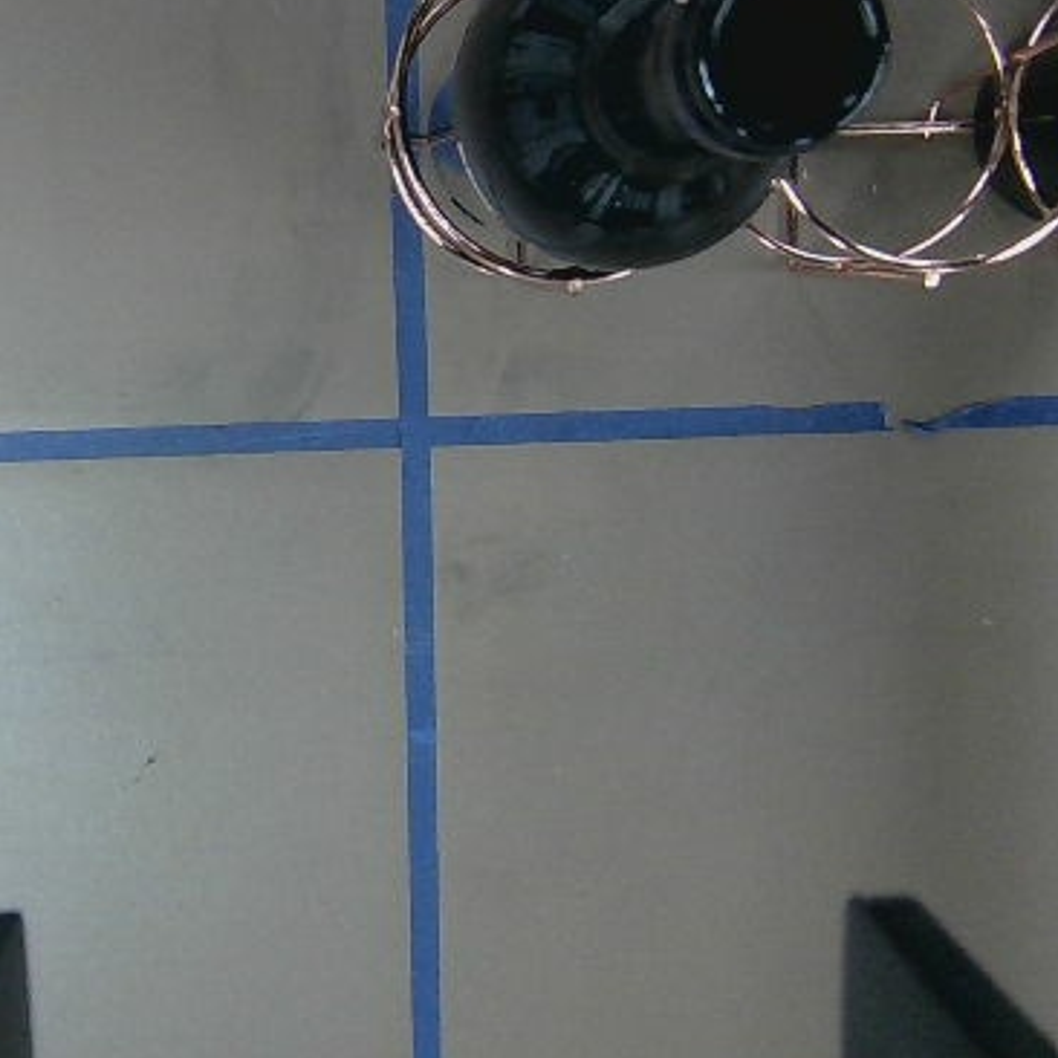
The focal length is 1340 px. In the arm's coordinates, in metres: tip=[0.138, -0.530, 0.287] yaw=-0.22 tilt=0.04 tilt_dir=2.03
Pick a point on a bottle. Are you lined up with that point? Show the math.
Bottle: at (605, 157)
Going straight down, the gripper lands at: (389, 562)
Offset right in the picture ~ 0.039 m
Offset up in the picture ~ 0.105 m
Picture right, in the arm's axes = (cos(yaw), sin(yaw)) = (cos(-0.22), sin(-0.22)) = (0.976, -0.218)
Picture up, in the arm's axes = (-sin(yaw), cos(yaw)) = (0.218, 0.976)
Move = offset right * picture right + offset up * picture up = 0.039 * (0.976, -0.218) + 0.105 * (0.218, 0.976) = (0.061, 0.094) m
Target = tip + move = (0.138, -0.530) + (0.061, 0.094) = (0.199, -0.436) m
Distance to move = sqrt(0.061**2 + 0.094**2) = 0.112 m
Lined up (within 0.02 m)? 0.112 >= 0.02, so no
